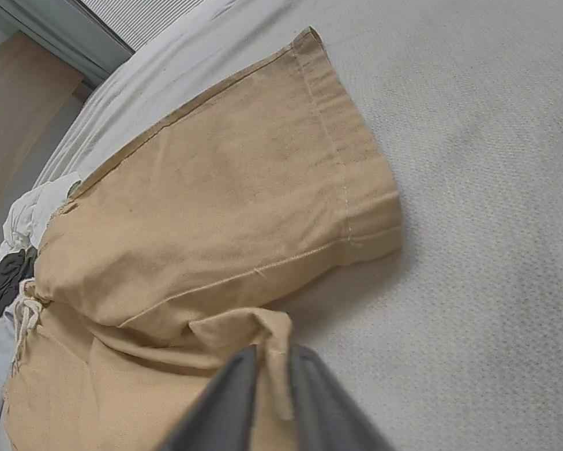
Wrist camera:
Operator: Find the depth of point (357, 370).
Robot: 10.7 centimetres
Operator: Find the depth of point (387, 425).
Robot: 9.1 centimetres
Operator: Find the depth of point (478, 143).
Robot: 11.6 centimetres
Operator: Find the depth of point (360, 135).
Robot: 14.9 centimetres
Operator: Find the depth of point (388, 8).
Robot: 19.8 centimetres
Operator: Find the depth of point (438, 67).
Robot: 14.6 centimetres
